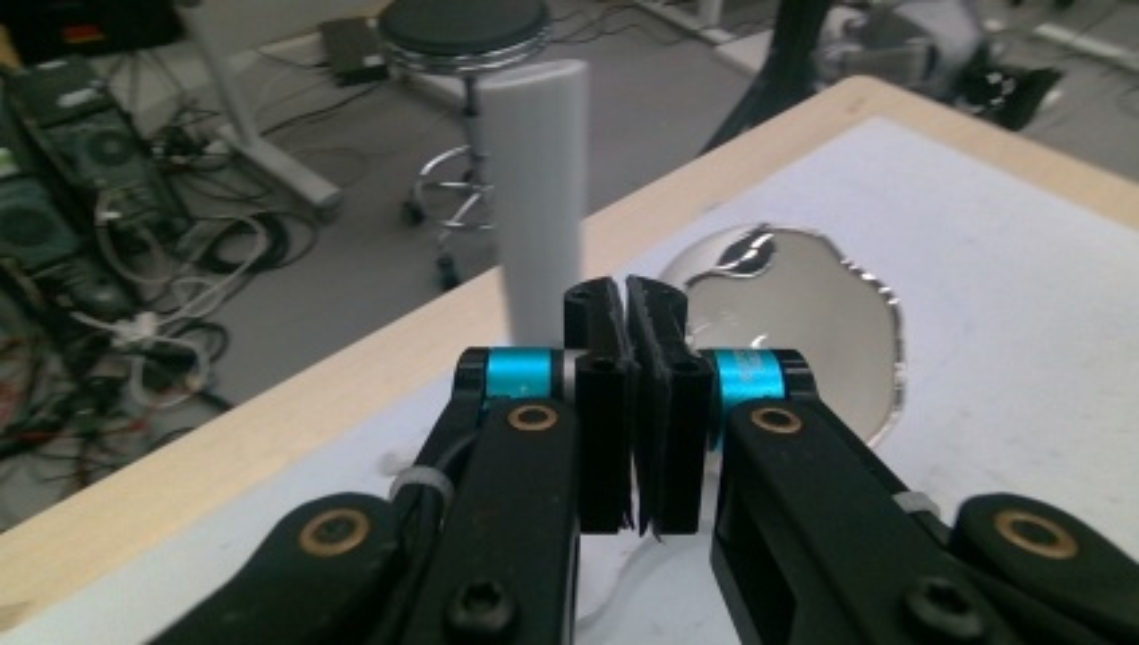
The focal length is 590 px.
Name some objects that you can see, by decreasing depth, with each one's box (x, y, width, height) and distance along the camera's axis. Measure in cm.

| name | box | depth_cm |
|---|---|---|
| black power adapter | [320, 16, 70, 70] | 203.5 |
| black computer tower | [8, 56, 183, 183] | 122.8 |
| black computer tower | [0, 86, 83, 188] | 109.1 |
| silver reflective disc | [661, 223, 244, 220] | 31.1 |
| white cylinder | [481, 59, 107, 288] | 10.5 |

